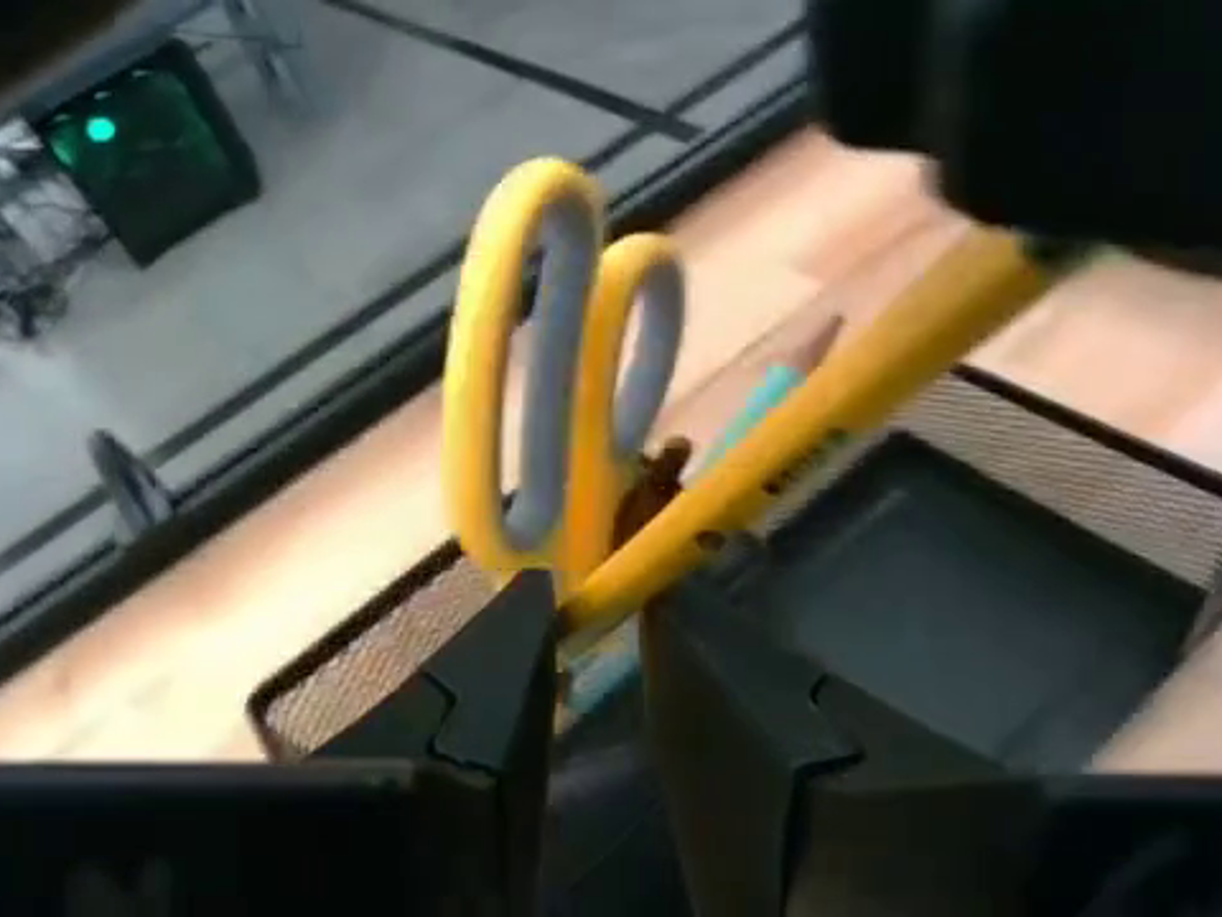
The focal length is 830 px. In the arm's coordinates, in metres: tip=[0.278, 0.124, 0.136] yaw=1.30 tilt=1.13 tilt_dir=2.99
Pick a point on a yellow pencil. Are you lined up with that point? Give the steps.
Yellow pencil: at (828, 421)
Going straight down, the gripper lands: below the picture
Gap right in the picture ≈ 0.025 m
Gap up in the picture ≈ -0.013 m, after correcting for the viewing angle (in raw pixels, the point is above the landing spot)
Picture right, in the arm's axes = (cos(yaw), sin(yaw)) = (cos(1.30), sin(1.30)) = (0.267, 0.964)
Picture up, in the arm's axes = (-sin(yaw), cos(yaw)) = (-0.964, 0.267)
Move = gap right × picture right + gap up × picture up = 0.025 × (0.267, 0.964) + (-0.013) × (-0.964, 0.267) = (0.019, 0.021) m
Target = tip + move = (0.278, 0.124) + (0.019, 0.021) = (0.297, 0.145) m
Length of the move = √(0.019² + 0.021²) = 0.028 m
Lined up (within 0.02 m)? 0.028 ≥ 0.02, so no
